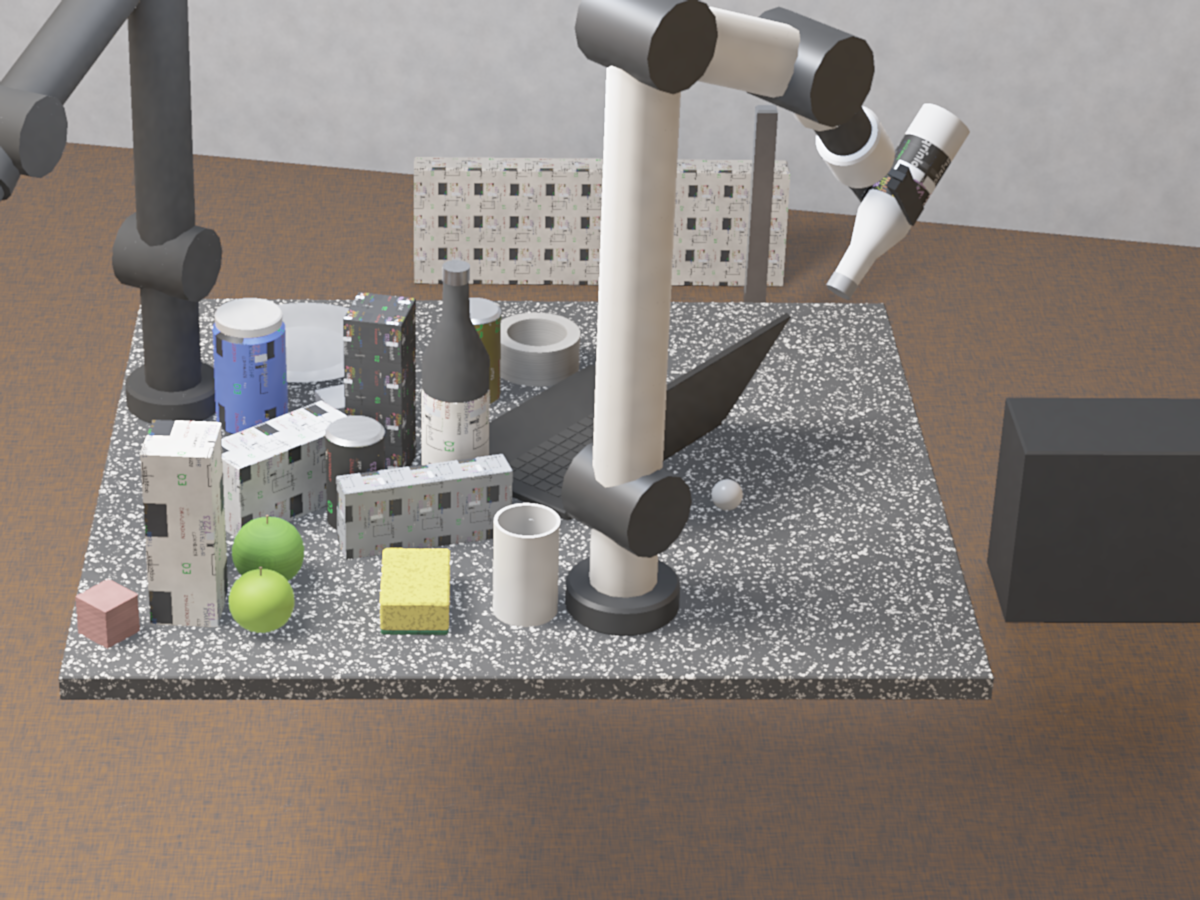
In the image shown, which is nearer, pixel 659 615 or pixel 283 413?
pixel 659 615

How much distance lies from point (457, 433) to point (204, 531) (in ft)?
1.137

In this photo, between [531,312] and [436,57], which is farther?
[436,57]

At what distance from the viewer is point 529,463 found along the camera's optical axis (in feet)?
10.774

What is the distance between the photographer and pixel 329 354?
352.3cm

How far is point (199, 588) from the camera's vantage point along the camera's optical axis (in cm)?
296.1

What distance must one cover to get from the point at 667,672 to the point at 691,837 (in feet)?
3.624

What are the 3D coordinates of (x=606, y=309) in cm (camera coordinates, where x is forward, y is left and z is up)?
(284.3, -0.7, 14.2)

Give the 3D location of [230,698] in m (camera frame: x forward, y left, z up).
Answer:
(2.918, 0.384, -0.259)

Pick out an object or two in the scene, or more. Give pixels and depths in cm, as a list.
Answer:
- bottle (881, 206): 307.0 cm
- box (383, 370): 318.3 cm

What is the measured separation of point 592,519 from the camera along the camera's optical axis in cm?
295.7

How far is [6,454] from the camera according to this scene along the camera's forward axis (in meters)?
4.877

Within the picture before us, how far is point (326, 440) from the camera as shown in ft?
10.214

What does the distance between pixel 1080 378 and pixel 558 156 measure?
1.271 metres

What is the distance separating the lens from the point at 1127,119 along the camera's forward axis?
564.7cm

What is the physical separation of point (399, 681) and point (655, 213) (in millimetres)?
561

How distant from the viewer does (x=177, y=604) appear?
9.749 feet

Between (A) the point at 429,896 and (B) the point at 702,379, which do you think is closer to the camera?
(B) the point at 702,379
